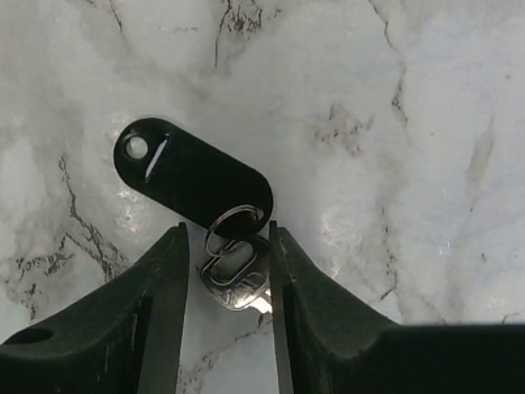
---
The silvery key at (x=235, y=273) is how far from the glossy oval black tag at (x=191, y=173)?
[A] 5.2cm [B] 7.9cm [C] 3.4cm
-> C
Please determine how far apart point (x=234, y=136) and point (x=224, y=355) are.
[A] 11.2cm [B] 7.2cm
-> B
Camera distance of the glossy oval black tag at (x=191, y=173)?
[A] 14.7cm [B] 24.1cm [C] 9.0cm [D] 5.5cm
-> A
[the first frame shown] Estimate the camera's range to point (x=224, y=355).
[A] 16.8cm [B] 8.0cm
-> A
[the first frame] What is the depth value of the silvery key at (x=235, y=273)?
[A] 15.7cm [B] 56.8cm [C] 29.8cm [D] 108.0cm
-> A
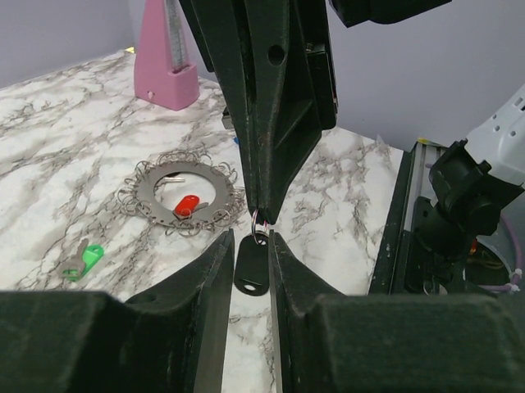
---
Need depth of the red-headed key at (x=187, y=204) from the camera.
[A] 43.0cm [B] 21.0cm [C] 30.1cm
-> A
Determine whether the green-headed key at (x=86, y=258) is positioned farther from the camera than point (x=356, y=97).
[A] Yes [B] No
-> B
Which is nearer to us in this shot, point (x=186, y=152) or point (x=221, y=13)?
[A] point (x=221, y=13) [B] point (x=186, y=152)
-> A
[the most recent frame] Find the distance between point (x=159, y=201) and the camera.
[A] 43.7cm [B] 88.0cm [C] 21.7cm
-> A
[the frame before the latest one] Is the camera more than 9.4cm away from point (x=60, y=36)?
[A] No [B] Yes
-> B
